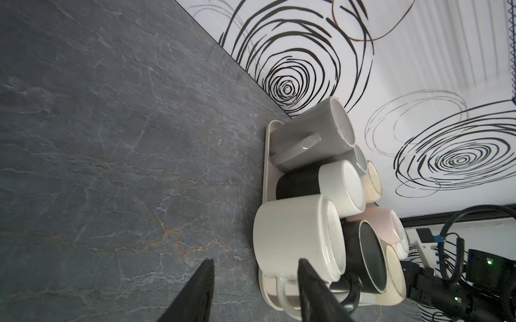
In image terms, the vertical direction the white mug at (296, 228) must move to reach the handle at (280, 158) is up.
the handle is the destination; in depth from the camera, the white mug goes farther
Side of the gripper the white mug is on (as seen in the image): right
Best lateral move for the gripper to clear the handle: left.
